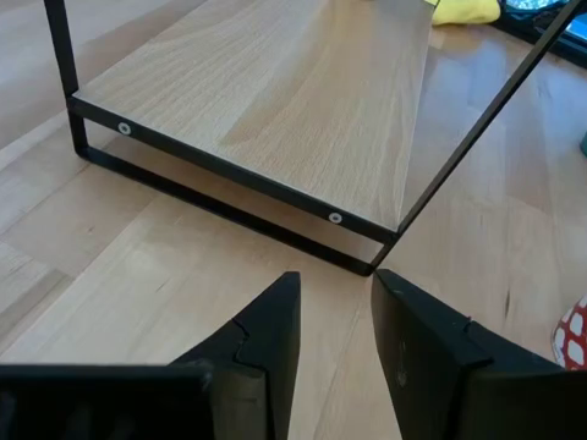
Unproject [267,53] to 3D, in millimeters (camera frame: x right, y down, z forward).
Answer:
(-20, -128, 304)

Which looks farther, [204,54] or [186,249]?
[204,54]

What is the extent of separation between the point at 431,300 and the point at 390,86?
277mm

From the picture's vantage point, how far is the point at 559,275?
302mm

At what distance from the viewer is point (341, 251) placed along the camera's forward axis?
0.26 meters

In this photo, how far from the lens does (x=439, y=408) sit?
0.210 feet

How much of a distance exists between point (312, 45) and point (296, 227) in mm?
169

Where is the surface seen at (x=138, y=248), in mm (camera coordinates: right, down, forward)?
(-86, 16, 220)

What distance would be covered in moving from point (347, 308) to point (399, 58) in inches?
9.82

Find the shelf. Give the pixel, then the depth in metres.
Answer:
(267,110), 0.260 metres

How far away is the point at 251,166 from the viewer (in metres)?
0.22

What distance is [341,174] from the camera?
0.24m

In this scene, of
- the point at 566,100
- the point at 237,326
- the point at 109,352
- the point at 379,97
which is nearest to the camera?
the point at 237,326

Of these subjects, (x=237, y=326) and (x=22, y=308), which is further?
(x=22, y=308)

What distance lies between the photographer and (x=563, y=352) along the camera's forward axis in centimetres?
25.3

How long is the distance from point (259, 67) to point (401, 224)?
156mm

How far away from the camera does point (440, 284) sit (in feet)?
0.86

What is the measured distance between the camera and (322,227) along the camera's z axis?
26.5cm
